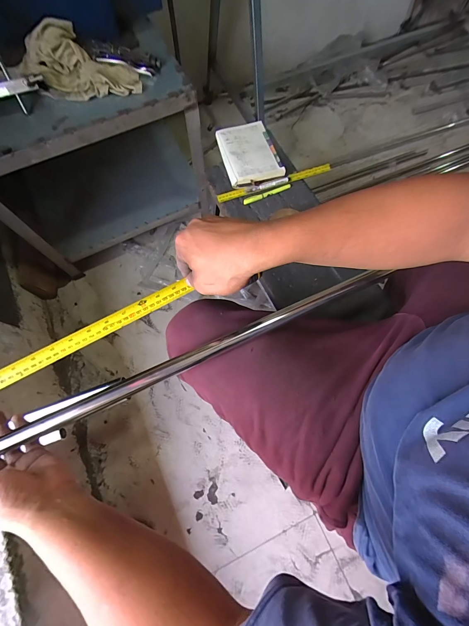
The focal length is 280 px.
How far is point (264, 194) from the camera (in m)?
0.779
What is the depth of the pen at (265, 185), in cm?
79.1
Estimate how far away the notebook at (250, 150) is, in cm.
81.7
